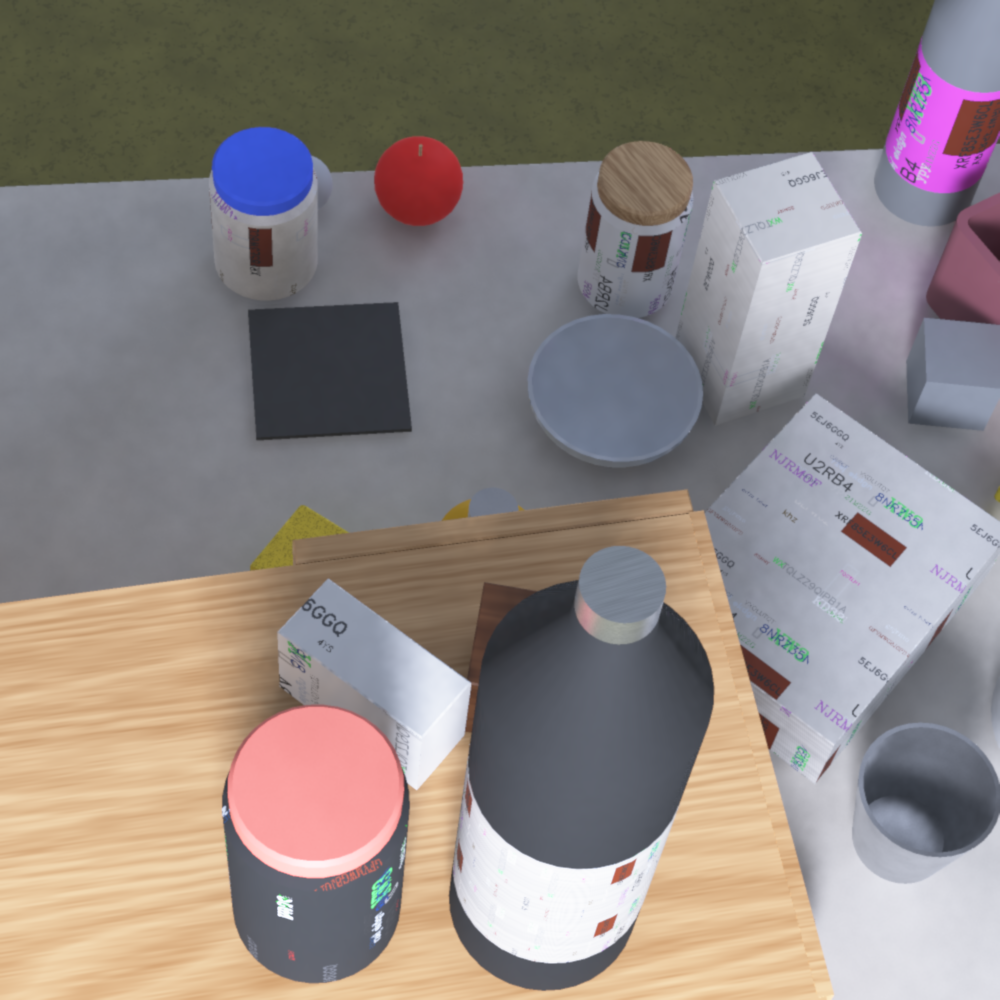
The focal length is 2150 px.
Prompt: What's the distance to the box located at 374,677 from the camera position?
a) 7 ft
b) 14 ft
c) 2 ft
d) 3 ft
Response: d)

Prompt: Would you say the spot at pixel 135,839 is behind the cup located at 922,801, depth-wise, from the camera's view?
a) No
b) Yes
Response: a)

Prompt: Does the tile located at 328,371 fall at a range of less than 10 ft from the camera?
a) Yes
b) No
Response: a)

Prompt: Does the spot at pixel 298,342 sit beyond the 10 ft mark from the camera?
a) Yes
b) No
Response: b)

